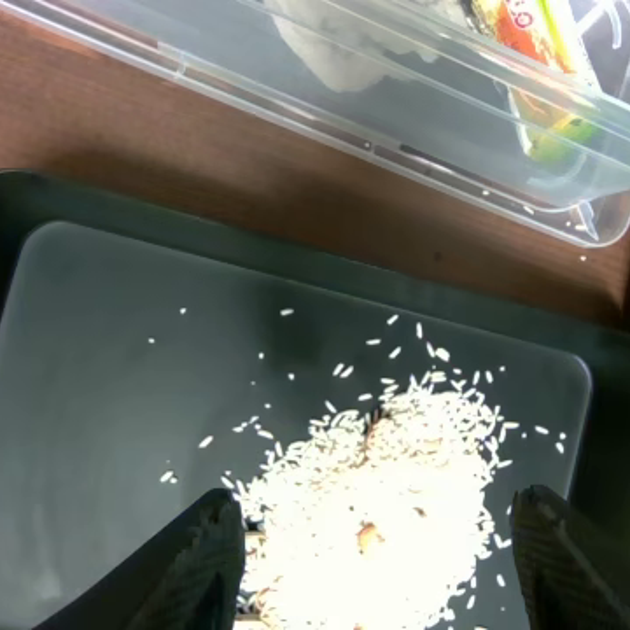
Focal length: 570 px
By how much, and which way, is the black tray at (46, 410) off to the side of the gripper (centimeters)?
Just about 12.4cm to the left.

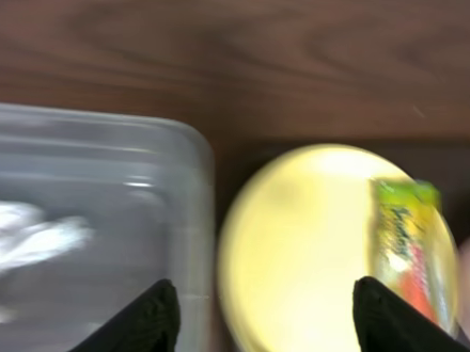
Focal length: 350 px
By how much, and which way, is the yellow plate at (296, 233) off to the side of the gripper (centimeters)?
Just about 2.7cm to the right.

